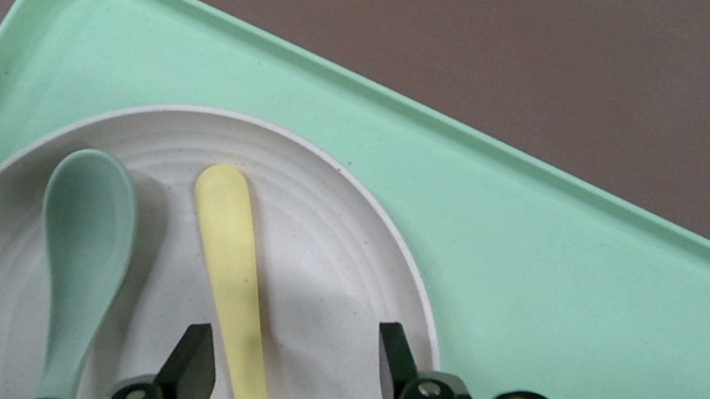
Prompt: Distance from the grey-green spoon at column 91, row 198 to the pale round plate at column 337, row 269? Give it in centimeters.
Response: About 9.9 cm.

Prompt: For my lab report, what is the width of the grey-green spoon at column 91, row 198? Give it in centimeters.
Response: About 2.7 cm.

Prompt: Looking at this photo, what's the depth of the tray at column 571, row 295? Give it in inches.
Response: About 7.9 in.

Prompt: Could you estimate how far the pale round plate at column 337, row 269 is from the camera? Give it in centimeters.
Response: About 19.6 cm.

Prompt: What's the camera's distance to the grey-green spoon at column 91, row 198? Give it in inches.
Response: About 7.1 in.

